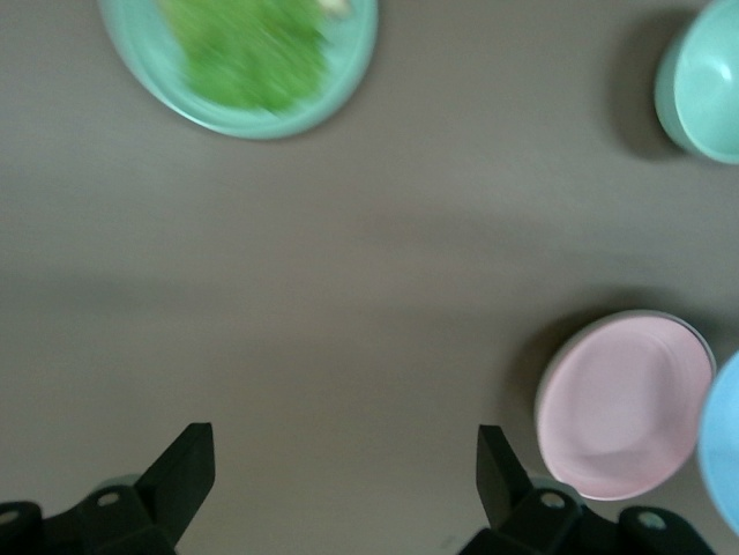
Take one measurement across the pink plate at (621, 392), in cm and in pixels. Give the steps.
Actual size ≈ 19.4 cm
Edge pixels: (594, 498), (645, 312)
Size in the image = √((645 − 594)² + (498 − 312)²) = 193 px
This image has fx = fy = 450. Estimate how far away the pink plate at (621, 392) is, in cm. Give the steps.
Distance = focal length × actual size ÷ size in the image = 450 × 19.4 ÷ 193 = 45.2 cm
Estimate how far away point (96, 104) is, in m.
0.362
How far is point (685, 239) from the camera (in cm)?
44.3
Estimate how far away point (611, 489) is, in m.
0.452
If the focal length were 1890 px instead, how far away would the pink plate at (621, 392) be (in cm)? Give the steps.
Distance = focal length × actual size ÷ size in the image = 1890 × 19.4 ÷ 193 = 190.0 cm
